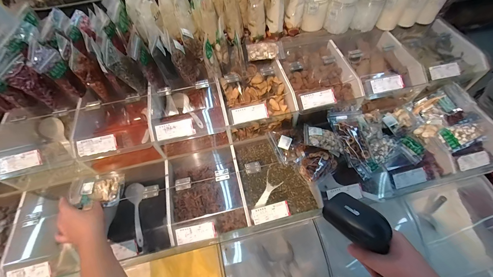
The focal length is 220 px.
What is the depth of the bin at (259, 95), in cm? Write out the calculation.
Endpoints: (247, 62), (267, 131)
Actual size ~ 22.2 cm
Apparent size = sqrt((267 - 247)**2 + (131 - 62)**2) = 72 px
Distance = focal length * actual size / apparent size = 220 * 22.2 / 72 = 67.8 cm
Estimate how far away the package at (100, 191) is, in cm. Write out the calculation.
Endpoints: (68, 191), (121, 189)
Actual size ~ 14.4 cm
Apparent size = sqrt((121 - 68)**2 + (191 - 189)**2) = 53 px
Distance = focal length * actual size / apparent size = 220 * 14.4 / 53 = 59.8 cm
